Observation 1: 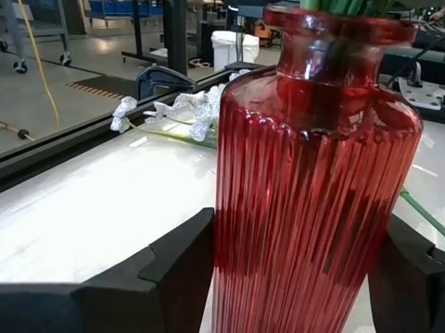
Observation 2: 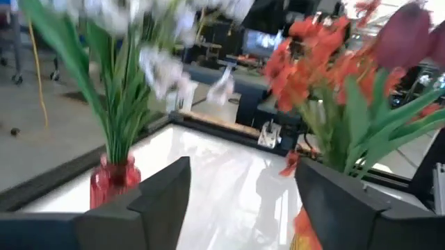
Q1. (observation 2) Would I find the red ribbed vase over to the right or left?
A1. Left.

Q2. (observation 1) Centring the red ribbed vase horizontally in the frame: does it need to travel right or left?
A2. Left.

